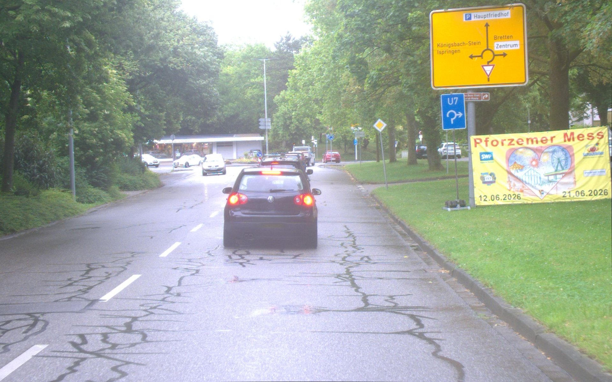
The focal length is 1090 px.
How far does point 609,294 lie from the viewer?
11.1 meters

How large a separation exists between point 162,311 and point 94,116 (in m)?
25.1

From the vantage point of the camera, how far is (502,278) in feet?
43.2

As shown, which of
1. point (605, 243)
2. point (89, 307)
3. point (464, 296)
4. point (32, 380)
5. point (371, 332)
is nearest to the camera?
point (32, 380)

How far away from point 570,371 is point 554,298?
2890 millimetres

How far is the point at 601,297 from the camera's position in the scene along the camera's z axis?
432 inches

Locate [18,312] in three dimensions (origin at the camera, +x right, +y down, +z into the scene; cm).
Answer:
(-302, 132, 1157)

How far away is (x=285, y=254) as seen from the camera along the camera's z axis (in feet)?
61.4

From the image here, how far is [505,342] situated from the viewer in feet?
32.0

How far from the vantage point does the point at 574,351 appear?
28.0ft

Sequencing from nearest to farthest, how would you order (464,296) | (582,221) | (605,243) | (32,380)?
(32,380) < (464,296) < (605,243) < (582,221)

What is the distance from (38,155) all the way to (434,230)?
20.2 m

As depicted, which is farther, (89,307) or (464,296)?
(464,296)

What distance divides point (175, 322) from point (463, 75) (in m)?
18.4

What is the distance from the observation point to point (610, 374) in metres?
7.52

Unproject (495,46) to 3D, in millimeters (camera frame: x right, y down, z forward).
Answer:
(4809, -3521, 27484)

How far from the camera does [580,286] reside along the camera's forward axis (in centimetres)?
1203

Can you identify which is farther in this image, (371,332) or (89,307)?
(89,307)

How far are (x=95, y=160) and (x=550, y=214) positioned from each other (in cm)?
2513

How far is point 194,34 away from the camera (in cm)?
5426

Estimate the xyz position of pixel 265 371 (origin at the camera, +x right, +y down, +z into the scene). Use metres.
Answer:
(-0.29, 1.39, 8.28)

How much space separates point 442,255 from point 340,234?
5589 mm
